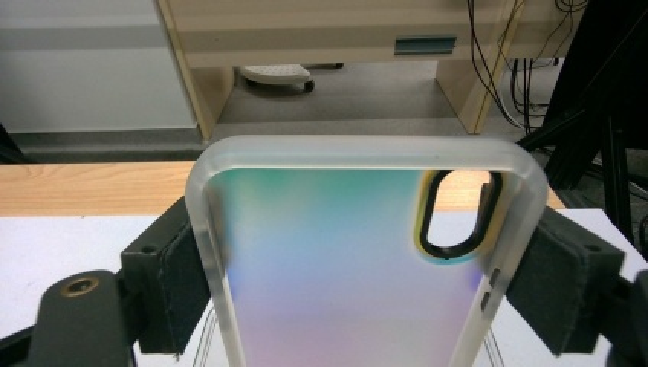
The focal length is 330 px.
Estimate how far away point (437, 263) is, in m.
0.08
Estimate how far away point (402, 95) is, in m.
1.74
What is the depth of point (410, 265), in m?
0.08
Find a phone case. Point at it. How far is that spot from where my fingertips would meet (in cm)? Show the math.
Where the fingertips would meet: pixel (349, 202), depth ≈ 11.2 cm
Phone case: pixel (341, 292), depth ≈ 8.4 cm
Ahead = object depth − fingertip depth = 8.4 − 11.2 = -2.8 cm
Right of the fingertips ≈ -0.4 cm
Down from the fingertips ≈ 2.1 cm
Total distance = √(ahead² + right² + down²) = √((-2.8)² + (-0.4)² + 2.1²) = 3.5 cm
